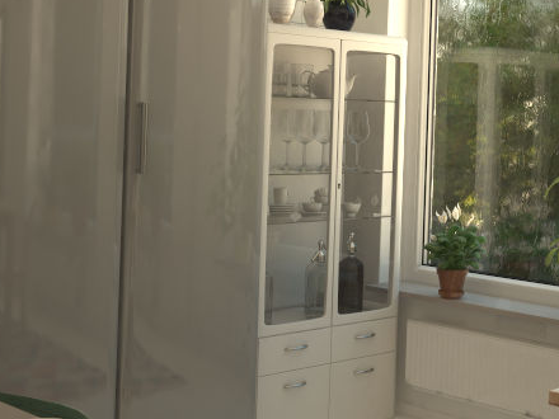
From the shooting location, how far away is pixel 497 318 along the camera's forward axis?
4.44 meters

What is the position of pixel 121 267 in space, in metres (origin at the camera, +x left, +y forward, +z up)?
(0.51, 3.80, -0.18)

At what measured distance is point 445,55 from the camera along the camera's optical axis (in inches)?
190

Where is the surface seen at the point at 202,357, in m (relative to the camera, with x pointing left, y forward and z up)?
(0.26, 4.01, -0.51)

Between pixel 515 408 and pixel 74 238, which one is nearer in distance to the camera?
pixel 74 238

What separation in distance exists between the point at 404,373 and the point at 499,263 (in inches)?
25.1

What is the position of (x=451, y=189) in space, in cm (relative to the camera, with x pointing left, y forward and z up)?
(-74, 483, 8)

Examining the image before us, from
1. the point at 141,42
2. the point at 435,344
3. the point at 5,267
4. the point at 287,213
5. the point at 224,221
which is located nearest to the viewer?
the point at 5,267

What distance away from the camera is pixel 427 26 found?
4880 mm

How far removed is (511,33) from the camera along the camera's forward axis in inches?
179

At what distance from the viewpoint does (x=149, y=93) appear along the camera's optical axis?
3771 millimetres

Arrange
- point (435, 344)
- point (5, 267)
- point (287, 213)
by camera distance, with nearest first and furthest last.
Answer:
point (5, 267), point (287, 213), point (435, 344)

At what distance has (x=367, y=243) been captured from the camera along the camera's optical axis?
15.0 feet

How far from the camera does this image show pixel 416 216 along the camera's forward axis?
4956 millimetres

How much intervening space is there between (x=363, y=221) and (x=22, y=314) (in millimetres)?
1507

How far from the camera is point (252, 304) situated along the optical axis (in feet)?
13.6

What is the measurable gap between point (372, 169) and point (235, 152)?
757 millimetres

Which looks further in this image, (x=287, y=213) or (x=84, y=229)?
(x=287, y=213)

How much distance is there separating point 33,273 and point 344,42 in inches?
60.7

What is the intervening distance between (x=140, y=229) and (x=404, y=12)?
69.1 inches

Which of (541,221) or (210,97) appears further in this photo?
(541,221)

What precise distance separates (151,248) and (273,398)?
33.5 inches

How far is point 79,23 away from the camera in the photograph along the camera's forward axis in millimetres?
3581
